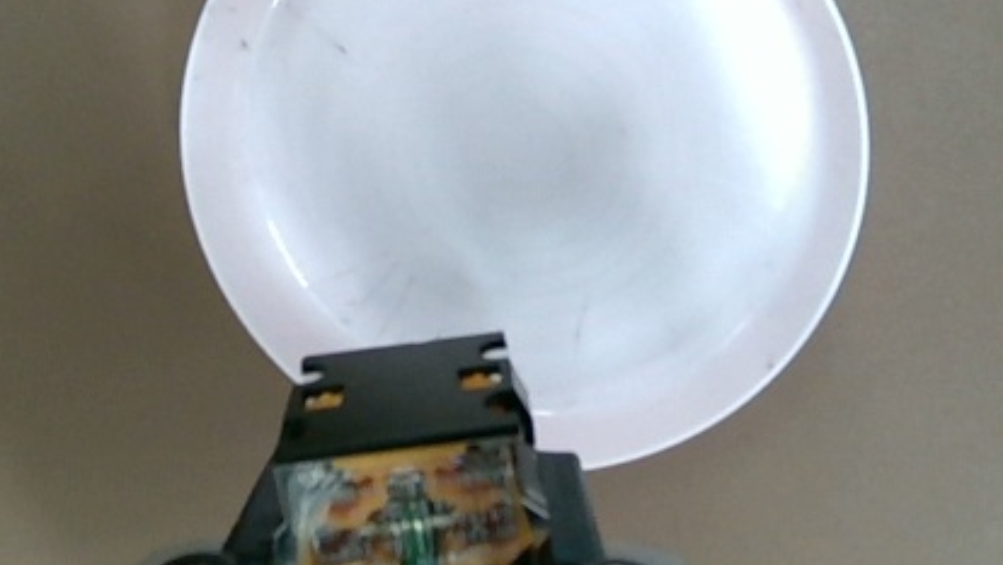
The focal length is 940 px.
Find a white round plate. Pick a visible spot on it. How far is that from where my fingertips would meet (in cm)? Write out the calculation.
Where the fingertips would meet: at (433, 508), depth ≈ 16.4 cm
White round plate: at (524, 78), depth ≈ 25.7 cm
Ahead = object depth − fingertip depth = 25.7 − 16.4 = 9.3 cm
Right of the fingertips ≈ 1.9 cm
Down from the fingertips ≈ -8.4 cm
Total distance = √(ahead² + right² + down²) = √(9.3² + 1.9² + (-8.4)²) = 12.7 cm
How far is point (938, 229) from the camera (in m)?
0.257
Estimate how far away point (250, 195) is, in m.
0.272
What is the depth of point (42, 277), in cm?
29.8
